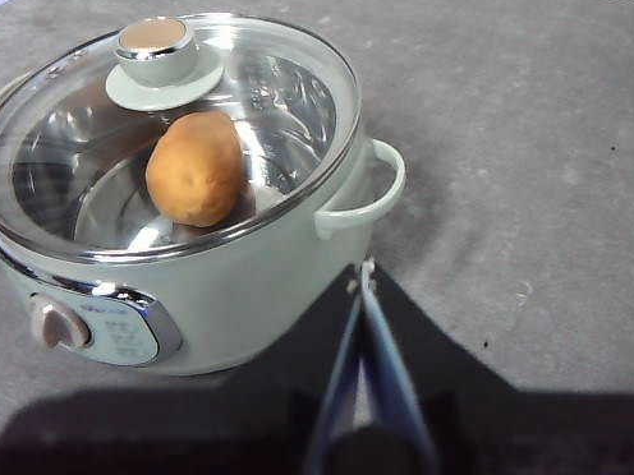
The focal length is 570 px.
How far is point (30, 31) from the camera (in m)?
0.74
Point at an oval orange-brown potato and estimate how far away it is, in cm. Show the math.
Position in the image: (196, 166)
Endpoints: (146, 179), (245, 162)
Size in the image = √((245 - 146)² + (179 - 162)²) = 100 px
Real size ≈ 6.7 cm
Distance = focal length · real size / size in the image = 570 · 6.7 / 100 = 38.2 cm
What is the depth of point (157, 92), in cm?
33.4
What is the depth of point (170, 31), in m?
0.34
